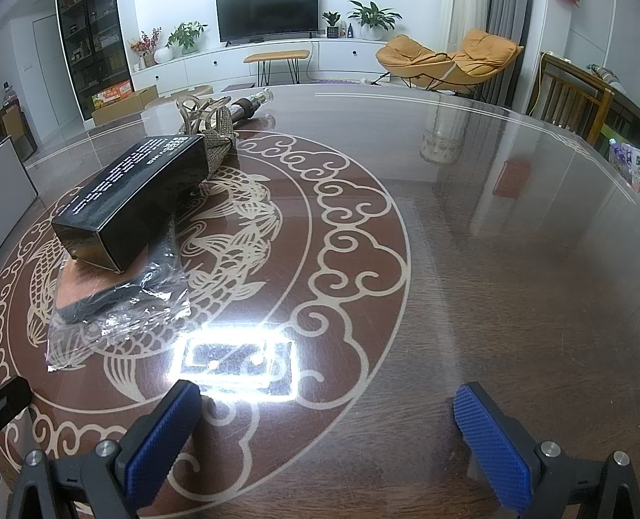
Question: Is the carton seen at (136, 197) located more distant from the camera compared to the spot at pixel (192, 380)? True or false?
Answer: true

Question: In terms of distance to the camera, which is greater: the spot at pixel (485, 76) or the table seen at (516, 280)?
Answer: I think the spot at pixel (485, 76).

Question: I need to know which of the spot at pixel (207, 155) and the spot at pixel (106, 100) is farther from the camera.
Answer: The spot at pixel (106, 100) is deeper.

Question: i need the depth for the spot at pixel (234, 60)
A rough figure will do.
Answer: 211 centimetres or so.

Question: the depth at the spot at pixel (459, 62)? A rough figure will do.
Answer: Around 140 centimetres.

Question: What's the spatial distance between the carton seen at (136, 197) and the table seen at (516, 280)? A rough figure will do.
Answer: Just about 19 centimetres.

